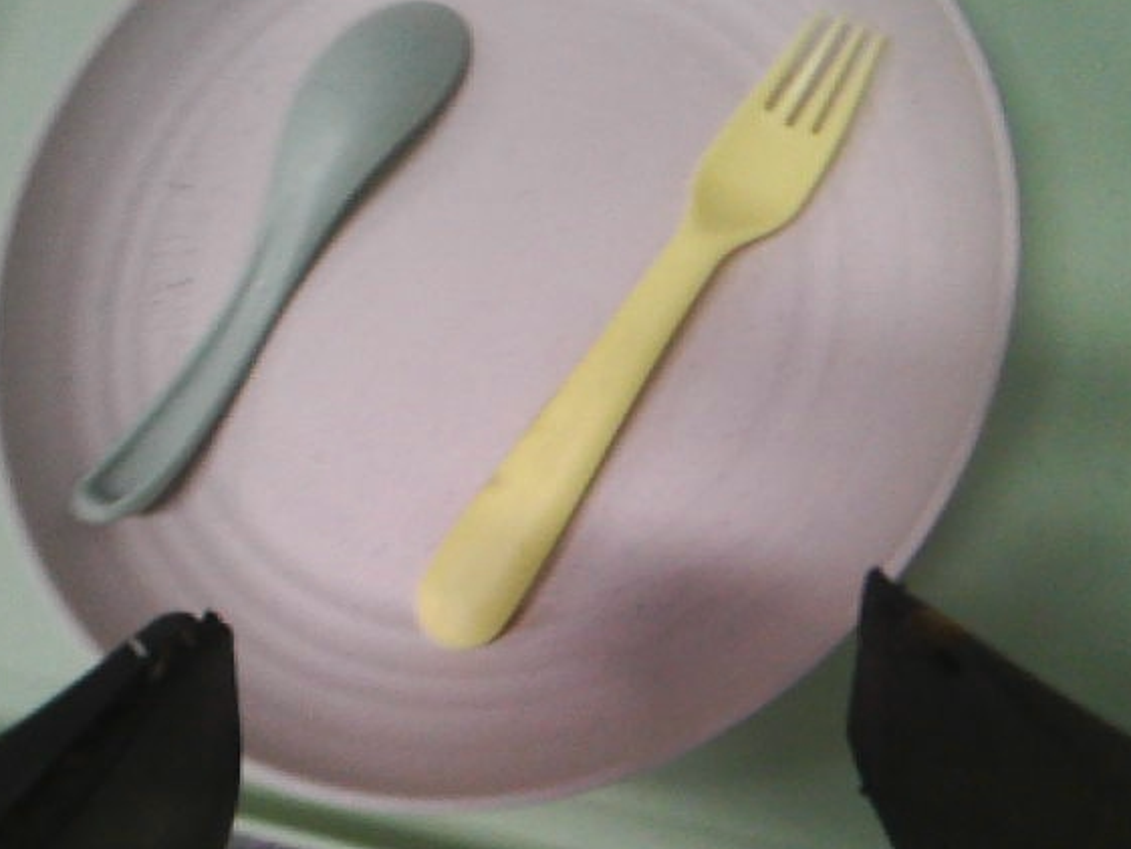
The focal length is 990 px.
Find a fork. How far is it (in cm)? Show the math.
Position in the image: (656, 331)
Endpoints: (431, 636), (862, 27)
Apparent size = √((862 - 431)² + (636 - 27)²) = 746 px
True size ≈ 16.5 cm
Distance = focal length × true size / apparent size = 990 × 16.5 / 746 = 21.9 cm
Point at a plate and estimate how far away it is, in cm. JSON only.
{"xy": [484, 690], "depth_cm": 21.3}
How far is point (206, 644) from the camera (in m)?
0.107
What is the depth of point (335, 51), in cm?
25.5
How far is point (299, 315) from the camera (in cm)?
24.9
